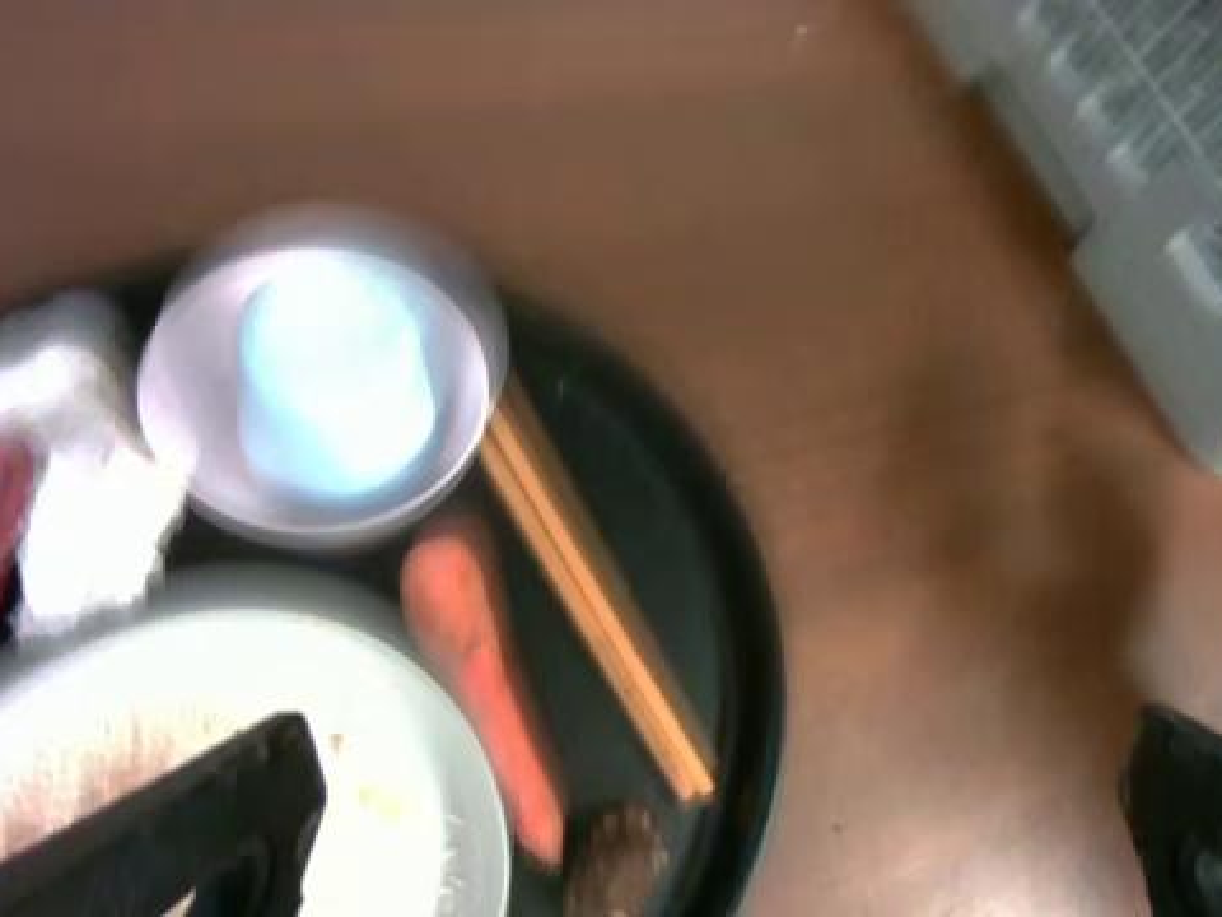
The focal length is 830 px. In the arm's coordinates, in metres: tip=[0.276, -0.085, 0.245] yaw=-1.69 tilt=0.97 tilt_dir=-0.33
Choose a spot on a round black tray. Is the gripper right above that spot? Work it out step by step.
Round black tray: at (655, 492)
Going straight down, the gripper lands at: (529, 844)
Error right in the picture: about 0.042 m
Error up in the picture: about 0.153 m
Picture right, in the arm's axes = (cos(yaw), sin(yaw)) = (cos(-1.69), sin(-1.69)) = (-0.119, -0.993)
Picture up, in the arm's axes = (-sin(yaw), cos(yaw)) = (0.993, -0.119)
Move = error right * picture right + error up * picture up = 0.042 * (-0.119, -0.993) + 0.153 * (0.993, -0.119) = (0.147, -0.060) m
Target = tip + move = (0.276, -0.085) + (0.147, -0.060) = (0.423, -0.145) m
Length of the move = sqrt(0.147^2 + (-0.060)^2) = 0.159 m
Lined up (within 0.02 m)? 0.159 >= 0.02, so no
